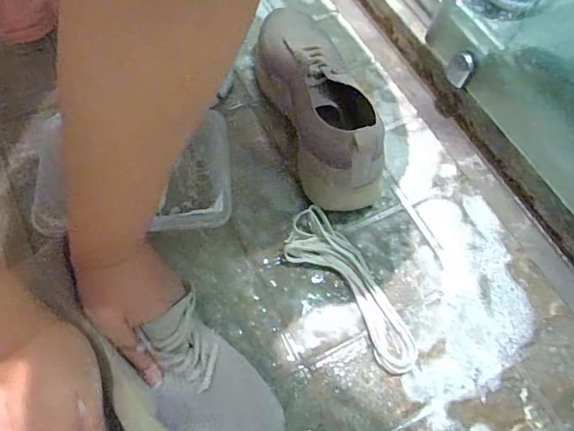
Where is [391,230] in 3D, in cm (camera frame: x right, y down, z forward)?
(11.0, 1.6, 53.2)

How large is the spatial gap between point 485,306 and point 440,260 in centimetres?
6.0

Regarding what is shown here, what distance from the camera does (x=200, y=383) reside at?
38.6cm

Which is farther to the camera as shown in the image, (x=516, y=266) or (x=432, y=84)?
(x=432, y=84)

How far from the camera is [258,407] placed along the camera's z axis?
37.3cm

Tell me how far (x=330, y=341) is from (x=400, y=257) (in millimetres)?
116

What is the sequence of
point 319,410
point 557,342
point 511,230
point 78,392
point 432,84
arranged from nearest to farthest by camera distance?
point 78,392 → point 319,410 → point 557,342 → point 511,230 → point 432,84

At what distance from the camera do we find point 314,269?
1.635ft

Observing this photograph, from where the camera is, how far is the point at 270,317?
0.48 metres

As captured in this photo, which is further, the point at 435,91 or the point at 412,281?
the point at 435,91

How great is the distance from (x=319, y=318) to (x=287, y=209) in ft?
0.40

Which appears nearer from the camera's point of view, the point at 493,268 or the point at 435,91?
the point at 493,268

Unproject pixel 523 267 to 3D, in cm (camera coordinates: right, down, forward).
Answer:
(24.2, 5.4, 52.7)

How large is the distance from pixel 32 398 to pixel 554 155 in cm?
51.8

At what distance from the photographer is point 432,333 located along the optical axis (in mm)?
484

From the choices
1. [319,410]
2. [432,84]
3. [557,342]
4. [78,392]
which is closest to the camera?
[78,392]

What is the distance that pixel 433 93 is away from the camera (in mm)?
630

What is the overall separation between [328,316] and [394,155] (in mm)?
203

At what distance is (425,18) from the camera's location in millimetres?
623

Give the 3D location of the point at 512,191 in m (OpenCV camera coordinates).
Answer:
(0.252, -0.027, 0.574)

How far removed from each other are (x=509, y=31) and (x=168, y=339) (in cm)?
45.3

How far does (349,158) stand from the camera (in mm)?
464

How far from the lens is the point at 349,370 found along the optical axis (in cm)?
46.1
